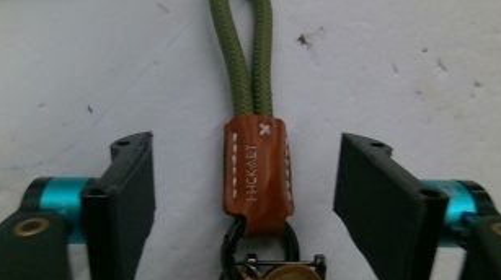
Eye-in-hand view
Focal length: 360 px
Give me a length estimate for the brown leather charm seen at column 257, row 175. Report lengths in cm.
3.9 cm
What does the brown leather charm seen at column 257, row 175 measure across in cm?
2.2 cm
